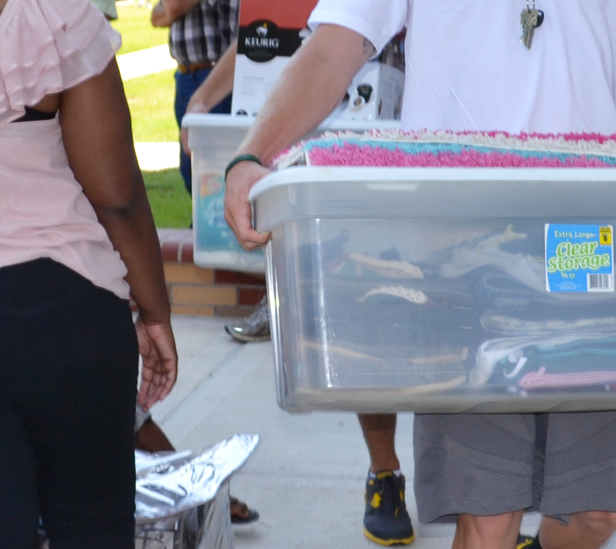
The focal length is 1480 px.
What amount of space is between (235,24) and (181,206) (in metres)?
2.39

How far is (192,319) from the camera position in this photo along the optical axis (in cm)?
661

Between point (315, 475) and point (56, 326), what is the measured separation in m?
2.21

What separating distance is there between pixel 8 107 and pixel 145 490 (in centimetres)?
123

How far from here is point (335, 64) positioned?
245cm

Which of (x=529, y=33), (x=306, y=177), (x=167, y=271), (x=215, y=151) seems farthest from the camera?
(x=167, y=271)

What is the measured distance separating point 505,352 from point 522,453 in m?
0.52

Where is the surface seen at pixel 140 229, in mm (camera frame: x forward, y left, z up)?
(2605, 290, 78)

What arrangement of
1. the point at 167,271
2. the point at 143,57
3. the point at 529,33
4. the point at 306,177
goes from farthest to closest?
the point at 143,57
the point at 167,271
the point at 529,33
the point at 306,177

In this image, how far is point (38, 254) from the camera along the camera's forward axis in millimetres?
2492

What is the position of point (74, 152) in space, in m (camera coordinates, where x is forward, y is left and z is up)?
(2.52, 0.39, 0.21)

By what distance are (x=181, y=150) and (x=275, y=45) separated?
194 centimetres

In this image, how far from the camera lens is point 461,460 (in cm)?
254

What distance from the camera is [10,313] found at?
2.47 meters

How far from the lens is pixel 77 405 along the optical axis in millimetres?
2540

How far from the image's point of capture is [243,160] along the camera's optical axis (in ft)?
7.34

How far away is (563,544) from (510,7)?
111 centimetres

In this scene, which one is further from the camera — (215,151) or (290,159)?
(215,151)

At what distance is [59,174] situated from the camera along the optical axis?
8.30 feet

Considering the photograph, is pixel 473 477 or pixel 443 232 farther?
pixel 473 477

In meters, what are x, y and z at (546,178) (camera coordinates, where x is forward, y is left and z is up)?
(2.01, -0.33, 0.13)

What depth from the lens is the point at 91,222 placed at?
2569mm
